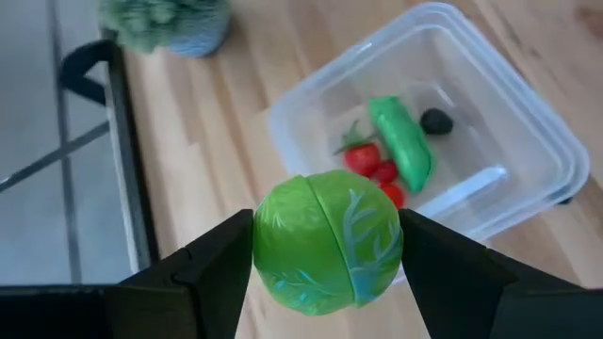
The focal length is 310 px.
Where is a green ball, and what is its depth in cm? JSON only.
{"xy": [327, 231], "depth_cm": 8.9}
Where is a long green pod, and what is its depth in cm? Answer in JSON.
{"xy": [400, 131], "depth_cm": 25.4}
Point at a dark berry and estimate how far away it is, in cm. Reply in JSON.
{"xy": [436, 121], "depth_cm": 25.6}
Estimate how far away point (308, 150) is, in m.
0.307
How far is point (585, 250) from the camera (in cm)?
21.8
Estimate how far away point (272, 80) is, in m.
0.339
